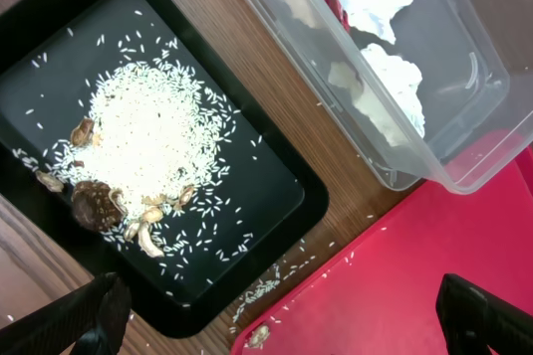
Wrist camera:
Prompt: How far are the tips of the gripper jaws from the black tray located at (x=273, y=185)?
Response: 221 millimetres

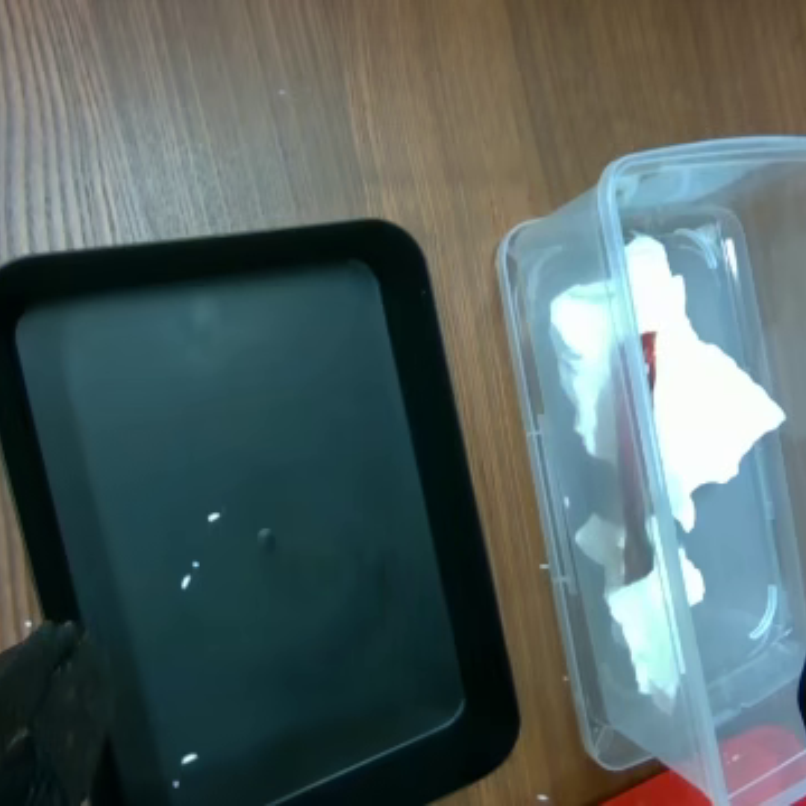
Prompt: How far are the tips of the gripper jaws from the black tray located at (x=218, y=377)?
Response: 272 millimetres

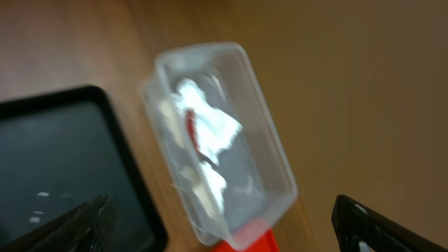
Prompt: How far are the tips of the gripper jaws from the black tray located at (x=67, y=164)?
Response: 315 millimetres

